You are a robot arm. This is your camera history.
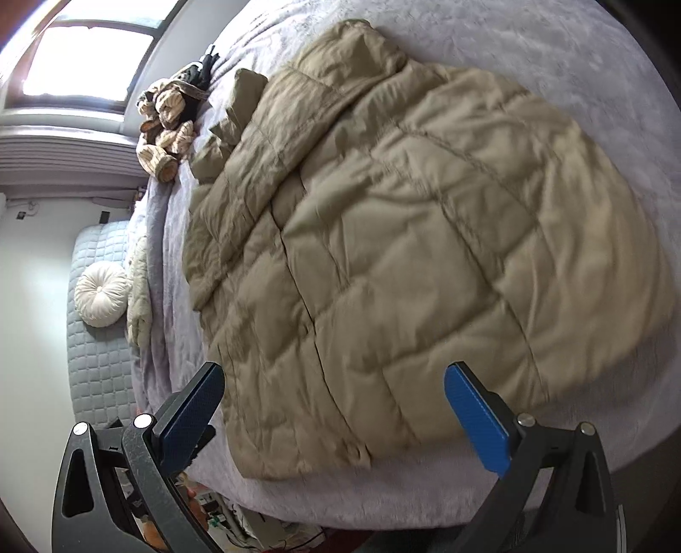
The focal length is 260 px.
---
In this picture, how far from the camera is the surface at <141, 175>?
1.55 meters
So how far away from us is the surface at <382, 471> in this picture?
0.20 meters
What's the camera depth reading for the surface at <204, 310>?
0.45 meters
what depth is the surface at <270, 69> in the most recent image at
0.39 meters
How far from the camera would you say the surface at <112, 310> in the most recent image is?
1.02 meters
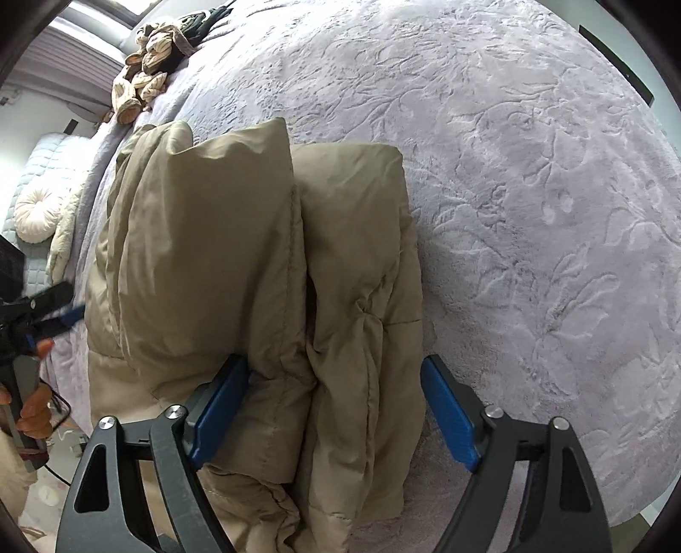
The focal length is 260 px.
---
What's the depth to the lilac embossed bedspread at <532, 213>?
0.13 meters
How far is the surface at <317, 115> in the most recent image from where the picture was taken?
0.22 meters
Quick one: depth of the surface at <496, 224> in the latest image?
0.15 meters
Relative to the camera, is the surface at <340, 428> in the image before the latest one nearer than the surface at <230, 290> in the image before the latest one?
yes
